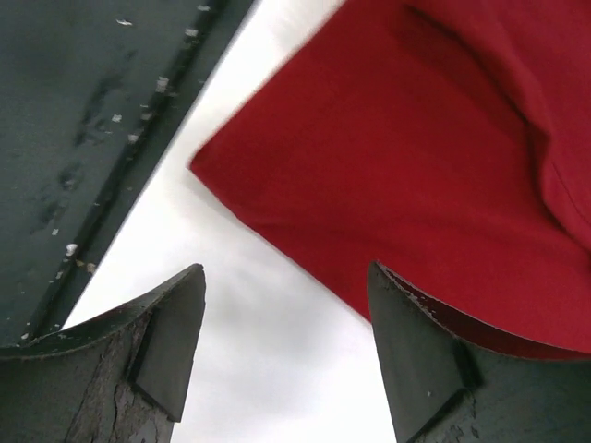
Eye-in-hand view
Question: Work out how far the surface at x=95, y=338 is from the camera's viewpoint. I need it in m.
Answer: around 0.076 m

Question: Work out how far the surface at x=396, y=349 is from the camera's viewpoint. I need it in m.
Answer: around 0.108 m

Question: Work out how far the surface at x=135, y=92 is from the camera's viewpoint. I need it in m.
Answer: around 0.138 m

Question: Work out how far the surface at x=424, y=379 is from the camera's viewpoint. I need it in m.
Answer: around 0.087 m

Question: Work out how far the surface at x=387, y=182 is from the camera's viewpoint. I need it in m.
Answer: around 0.174 m

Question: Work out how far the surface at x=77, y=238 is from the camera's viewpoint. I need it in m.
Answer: around 0.149 m

